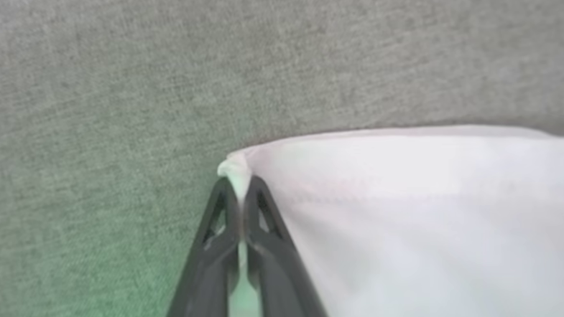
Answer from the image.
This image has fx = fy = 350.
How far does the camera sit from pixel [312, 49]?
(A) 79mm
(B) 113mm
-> B
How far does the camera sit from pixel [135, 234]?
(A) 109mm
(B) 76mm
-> A
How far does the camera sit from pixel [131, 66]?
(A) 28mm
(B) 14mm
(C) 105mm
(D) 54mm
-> C
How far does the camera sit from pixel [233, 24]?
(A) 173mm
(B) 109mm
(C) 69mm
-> B
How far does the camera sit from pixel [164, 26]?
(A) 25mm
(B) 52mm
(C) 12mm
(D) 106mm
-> D
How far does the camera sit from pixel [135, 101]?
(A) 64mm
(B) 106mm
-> B
